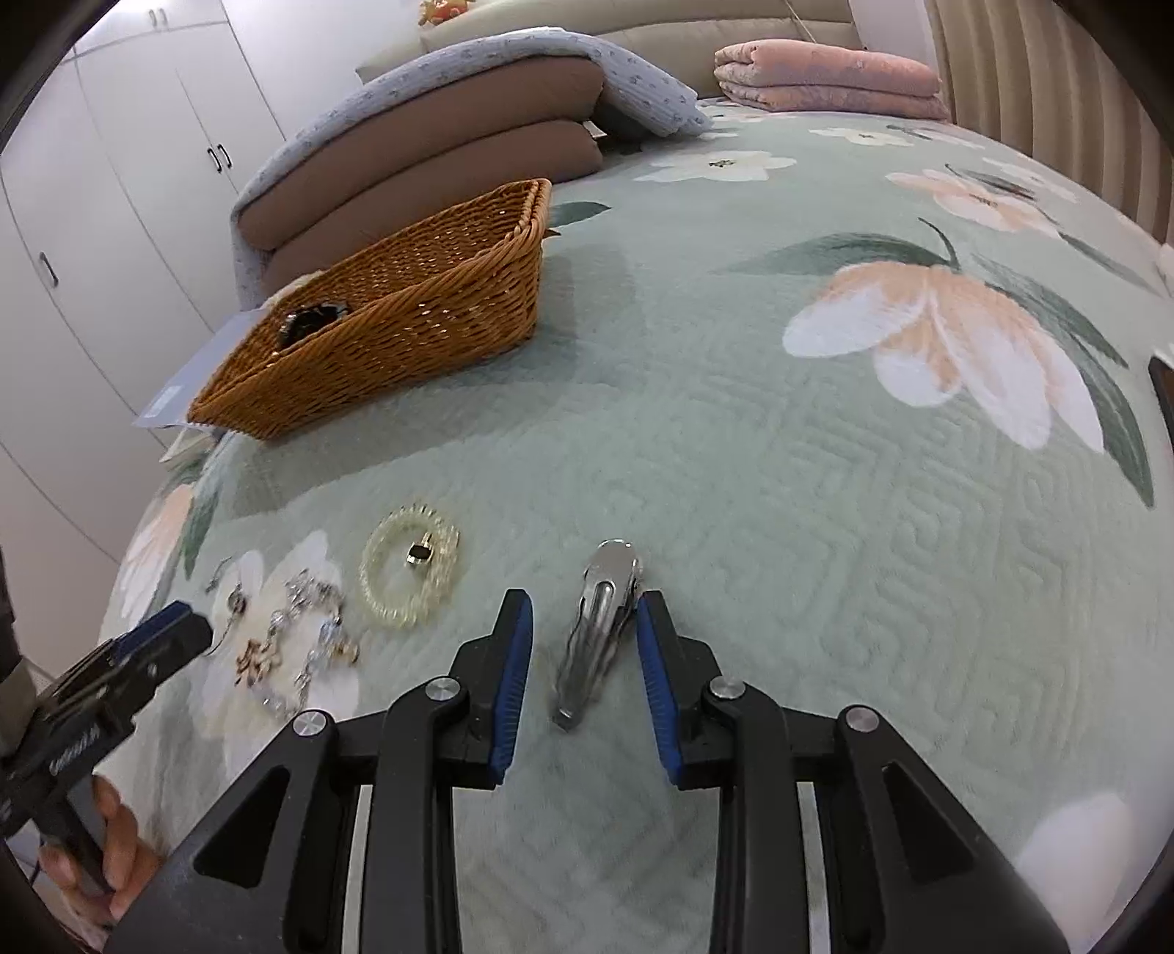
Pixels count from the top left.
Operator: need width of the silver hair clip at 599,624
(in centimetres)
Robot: 1.3 centimetres
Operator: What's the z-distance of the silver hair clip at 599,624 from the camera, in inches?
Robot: 4.6 inches
